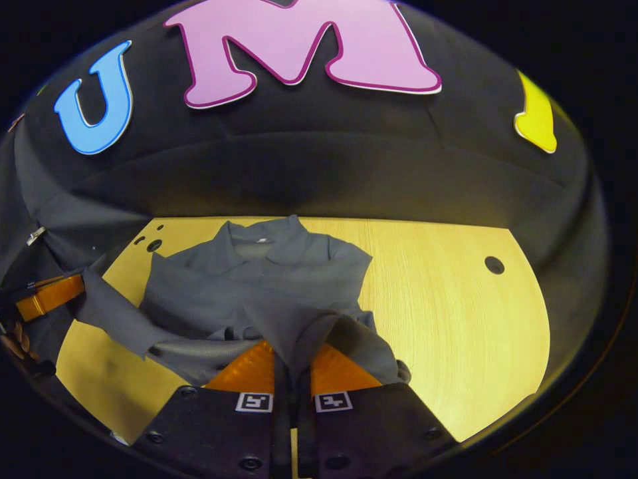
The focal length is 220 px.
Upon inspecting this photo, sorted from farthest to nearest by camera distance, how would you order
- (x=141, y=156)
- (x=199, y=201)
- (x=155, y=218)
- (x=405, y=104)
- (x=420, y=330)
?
(x=155, y=218) > (x=199, y=201) > (x=141, y=156) > (x=420, y=330) > (x=405, y=104)

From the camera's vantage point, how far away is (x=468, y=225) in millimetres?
448

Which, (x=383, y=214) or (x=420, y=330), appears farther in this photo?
(x=383, y=214)

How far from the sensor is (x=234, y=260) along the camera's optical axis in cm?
39.7

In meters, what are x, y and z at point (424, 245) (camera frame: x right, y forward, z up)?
(0.224, 0.414, -0.012)

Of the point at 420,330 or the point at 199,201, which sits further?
the point at 199,201

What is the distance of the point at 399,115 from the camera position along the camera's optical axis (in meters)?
0.25

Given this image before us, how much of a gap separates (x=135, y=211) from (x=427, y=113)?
32.03 inches

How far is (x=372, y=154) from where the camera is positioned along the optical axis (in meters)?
0.32

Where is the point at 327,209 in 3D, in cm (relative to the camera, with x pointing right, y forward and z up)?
(2.1, 46.4, 7.3)

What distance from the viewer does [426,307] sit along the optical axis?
301mm

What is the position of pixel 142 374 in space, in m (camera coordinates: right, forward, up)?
(-0.279, 0.190, -0.257)

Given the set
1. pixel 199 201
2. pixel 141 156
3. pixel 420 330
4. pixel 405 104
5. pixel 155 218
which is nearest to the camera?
pixel 405 104

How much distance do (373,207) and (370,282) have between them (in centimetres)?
18.4

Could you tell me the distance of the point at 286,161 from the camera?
348 mm

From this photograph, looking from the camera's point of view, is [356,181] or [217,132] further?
[356,181]

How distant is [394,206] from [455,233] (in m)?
0.17

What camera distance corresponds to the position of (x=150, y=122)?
0.24 m

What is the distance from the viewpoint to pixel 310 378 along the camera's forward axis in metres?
0.08

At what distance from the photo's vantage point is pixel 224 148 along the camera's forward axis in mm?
318

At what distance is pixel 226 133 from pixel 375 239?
1.194 ft

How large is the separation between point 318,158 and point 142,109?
348 millimetres

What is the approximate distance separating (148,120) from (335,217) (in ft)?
1.52
